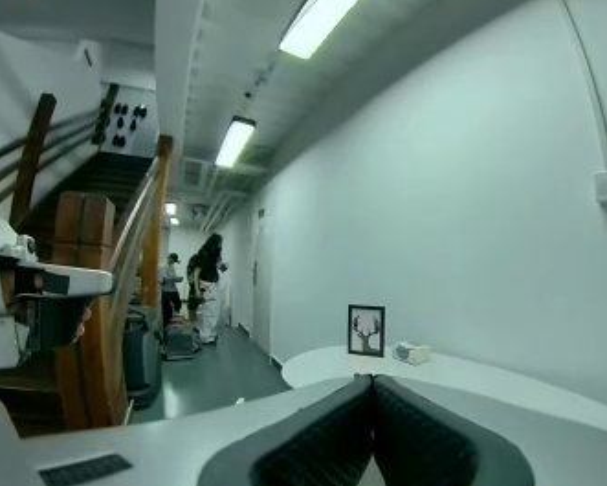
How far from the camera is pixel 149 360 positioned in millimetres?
2105

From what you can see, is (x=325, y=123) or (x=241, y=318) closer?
(x=325, y=123)

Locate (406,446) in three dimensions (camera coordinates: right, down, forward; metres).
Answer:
(0.031, 0.070, 0.077)

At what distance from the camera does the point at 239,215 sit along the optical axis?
5.174 metres

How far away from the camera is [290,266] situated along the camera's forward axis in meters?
2.667

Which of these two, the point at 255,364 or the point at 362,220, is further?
the point at 255,364

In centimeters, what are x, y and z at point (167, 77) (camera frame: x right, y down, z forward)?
(-104.6, -118.5, 187.0)

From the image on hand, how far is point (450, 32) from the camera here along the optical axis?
1.040 meters

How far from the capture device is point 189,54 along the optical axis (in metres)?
1.630

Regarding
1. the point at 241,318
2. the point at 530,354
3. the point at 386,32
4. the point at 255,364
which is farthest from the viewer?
the point at 241,318

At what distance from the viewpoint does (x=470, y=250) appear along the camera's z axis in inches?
36.31

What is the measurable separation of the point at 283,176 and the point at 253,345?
89.46 inches

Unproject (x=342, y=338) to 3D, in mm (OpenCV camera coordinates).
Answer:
(233, 621, 1740)

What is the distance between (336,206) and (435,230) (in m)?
0.924

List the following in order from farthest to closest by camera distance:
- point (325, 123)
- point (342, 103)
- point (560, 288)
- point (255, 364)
point (255, 364) → point (325, 123) → point (342, 103) → point (560, 288)

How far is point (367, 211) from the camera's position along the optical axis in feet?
5.175

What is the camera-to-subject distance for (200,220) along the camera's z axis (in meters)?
5.067

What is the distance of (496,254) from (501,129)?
476 mm

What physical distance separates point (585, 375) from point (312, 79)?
2492 mm

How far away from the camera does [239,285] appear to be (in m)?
4.816

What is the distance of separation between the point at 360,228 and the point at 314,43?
1053mm

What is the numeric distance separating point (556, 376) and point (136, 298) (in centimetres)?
317.7

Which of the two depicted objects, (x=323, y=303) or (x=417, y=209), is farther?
(x=323, y=303)
